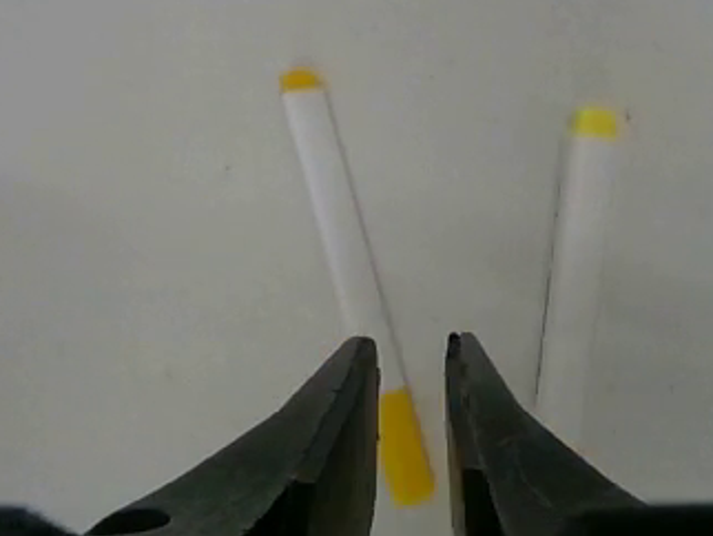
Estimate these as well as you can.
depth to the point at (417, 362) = 23.5 cm
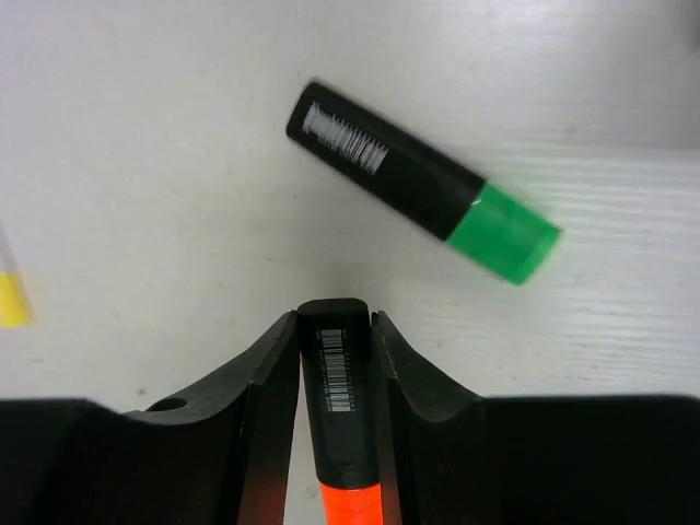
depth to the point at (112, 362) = 23.2 cm
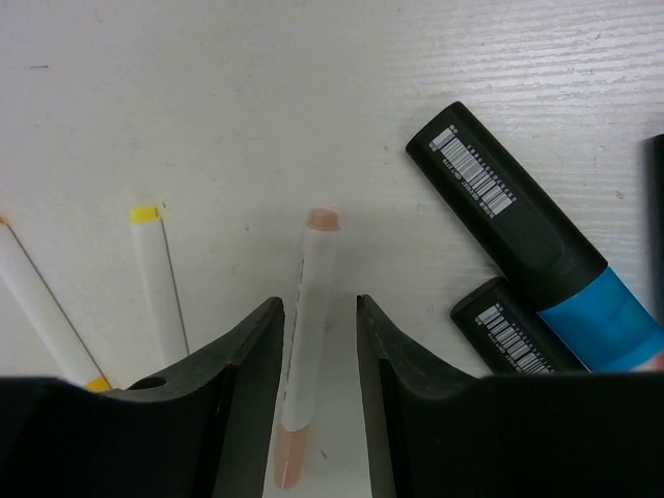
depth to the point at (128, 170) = 17.5 cm
